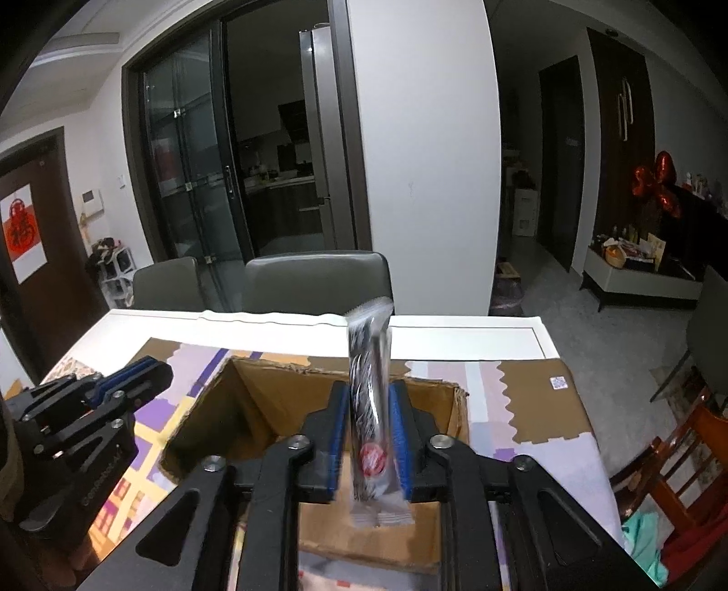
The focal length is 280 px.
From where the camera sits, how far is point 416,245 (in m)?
1.25

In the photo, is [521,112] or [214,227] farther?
[521,112]

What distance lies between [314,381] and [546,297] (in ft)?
7.02

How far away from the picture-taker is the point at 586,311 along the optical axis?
1630mm

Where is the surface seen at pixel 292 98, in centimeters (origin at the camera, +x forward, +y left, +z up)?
(250.9, 89.8, 252.5)

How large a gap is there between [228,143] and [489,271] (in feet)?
4.91

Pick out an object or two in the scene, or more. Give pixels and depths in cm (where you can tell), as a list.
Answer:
- long black-and-white snack packet (370,409): 10.8 cm
- open cardboard box (255,409): 30.4 cm
- white table (455,328): 51.8 cm
- wooden chair (674,478)

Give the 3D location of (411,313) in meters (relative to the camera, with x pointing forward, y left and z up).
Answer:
(1.462, -0.223, 0.000)

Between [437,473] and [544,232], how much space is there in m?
3.40

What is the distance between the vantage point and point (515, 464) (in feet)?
0.21

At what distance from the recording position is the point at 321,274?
61.5 centimetres

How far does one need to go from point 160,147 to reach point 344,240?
139.8 cm

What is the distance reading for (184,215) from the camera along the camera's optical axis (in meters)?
1.45

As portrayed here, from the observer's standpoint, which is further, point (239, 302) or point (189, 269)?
point (239, 302)

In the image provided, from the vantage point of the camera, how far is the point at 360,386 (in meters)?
0.11

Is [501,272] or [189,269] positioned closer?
[189,269]

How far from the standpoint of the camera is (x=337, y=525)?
237 mm

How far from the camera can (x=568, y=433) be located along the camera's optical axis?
0.945ft
